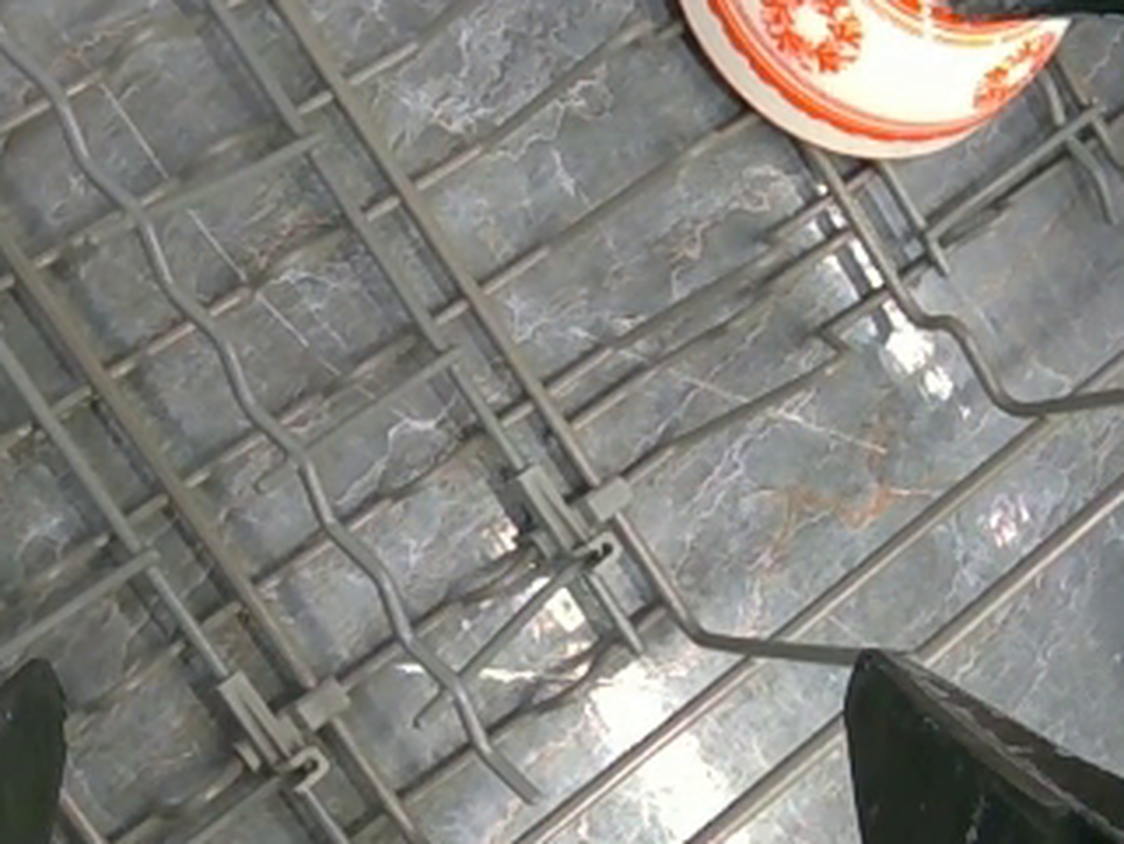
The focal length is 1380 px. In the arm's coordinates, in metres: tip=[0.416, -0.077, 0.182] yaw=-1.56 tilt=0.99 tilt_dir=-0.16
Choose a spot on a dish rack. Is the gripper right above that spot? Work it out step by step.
Dish rack: pixel (103, 176)
Where the gripper would land: (279, 670)
Error right in the picture: about -0.042 m
Error up in the picture: about 0.110 m
Picture right, in the arm's axes = (cos(yaw), sin(yaw)) = (cos(-1.56), sin(-1.56)) = (0.011, -1.000)
Picture up, in the arm's axes = (-sin(yaw), cos(yaw)) = (1.000, 0.011)
Move = error right * picture right + error up * picture up = -0.042 * (0.011, -1.000) + 0.110 * (1.000, 0.011) = (0.110, 0.043) m
New position = tip + move = (0.416, -0.077) + (0.110, 0.043) = (0.526, -0.034) m
Distance to move = sqrt(0.110^2 + 0.043^2) = 0.118 m
Lined up (within 0.02 m)? 0.118 >= 0.02, so no
